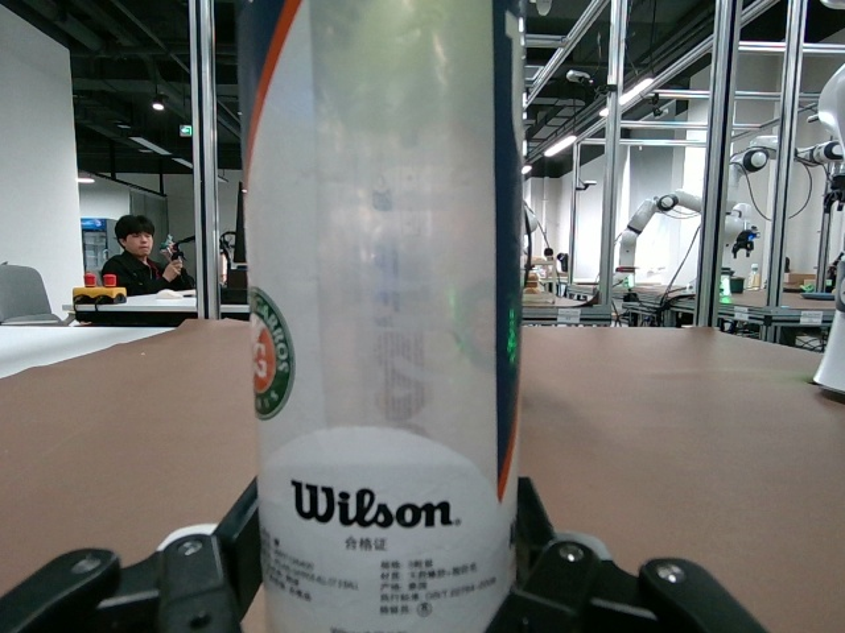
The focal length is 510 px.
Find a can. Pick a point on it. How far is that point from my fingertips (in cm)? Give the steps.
Where the fingertips would meet: at (394, 515), depth ≈ 16.4 cm
Can: at (383, 104), depth ≈ 9.4 cm
Ahead = object depth - fingertip depth = 9.4 - 16.4 = -7.0 cm
Right of the fingertips ≈ 0.2 cm
Down from the fingertips ≈ -10.2 cm
Straight-line distance = √(ahead² + right² + down²) = √((-7.0)² + 0.2² + (-10.2)²) = 12.4 cm
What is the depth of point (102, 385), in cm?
56.9
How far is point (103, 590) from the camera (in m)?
0.10
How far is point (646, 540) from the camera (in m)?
0.26
